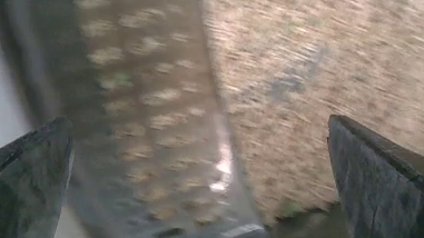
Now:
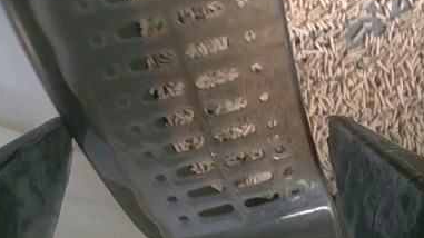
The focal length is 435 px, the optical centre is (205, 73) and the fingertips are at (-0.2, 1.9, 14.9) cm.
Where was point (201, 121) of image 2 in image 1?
[155, 155]
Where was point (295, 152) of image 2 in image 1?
[230, 183]
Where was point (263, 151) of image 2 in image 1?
[204, 181]
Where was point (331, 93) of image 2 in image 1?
[260, 139]
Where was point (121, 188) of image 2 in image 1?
[94, 215]
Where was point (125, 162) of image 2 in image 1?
[93, 191]
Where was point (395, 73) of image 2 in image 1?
[311, 122]
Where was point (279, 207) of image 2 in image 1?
[219, 228]
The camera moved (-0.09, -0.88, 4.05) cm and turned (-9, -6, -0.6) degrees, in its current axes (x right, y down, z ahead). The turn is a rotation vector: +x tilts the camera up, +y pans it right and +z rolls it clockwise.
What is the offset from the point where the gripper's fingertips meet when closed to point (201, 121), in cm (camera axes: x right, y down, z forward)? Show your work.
In image 1: (155, 155)
Lens distortion: small
Corrected for the turn = (155, 155) rotated by (9, 6, 0.6) degrees = (201, 85)
Parallax in y = 85 − 121 = -36 px
Pixels from centre = 85 − 73 = 12 px
Depth = (focal length × move down − pixels from centre × move ahead) / parallax = (435 × (-0.88) − 12 × 4.05) / (-36) = (-382.8 − 48.6) / (-36) = -431.4 / (-36) = 12.0 cm
Right of the camera = (x − centre x) × depth / focal length = (201 − 205) × 12.0 / 435 = -0.1 cm
Down from the camera = (y − centre y) × depth / focal length = (121 − 73) × 12.0 / 435 = 1.3 cm
From the fingertips = (right, down, depth) − fingertips = (-0.1, 1.3, 12.0) − (-0.2, 1.9, 14.9) = (0.1, -0.6, -2.9) cm
If I closed now, would that point be between the fingertips? no
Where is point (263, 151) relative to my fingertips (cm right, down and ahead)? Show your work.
In image 1: (204, 181)
Lens distortion: small
Corrected for the turn = (204, 181) rotated by (9, 6, 0.6) degrees = (248, 111)
Parallax in y = 111 − 151 = -40 px
Pixels from centre = 111 − 73 = 38 px
Depth = (focal length × move down − pixels from centre × move ahead) / parallax = (435 × (-0.88) − 38 × 4.05) / (-40) = (-382.8 − 153.9) / (-40) = -536.7 / (-40) = 13.4 cm
Right of the camera = (x − centre x) × depth / focal length = (263 − 205) × 13.4 / 435 = 1.8 cm
Down from the camera = (y − centre y) × depth / focal length = (151 − 73) × 13.4 / 435 = 2.4 cm
From the fingertips = (right, down, depth) − fingertips = (1.8, 2.4, 13.4) − (-0.2, 1.9, 14.9) = (2.0, 0.5, -1.5) cm
If I closed now, would that point be between the fingertips? yes
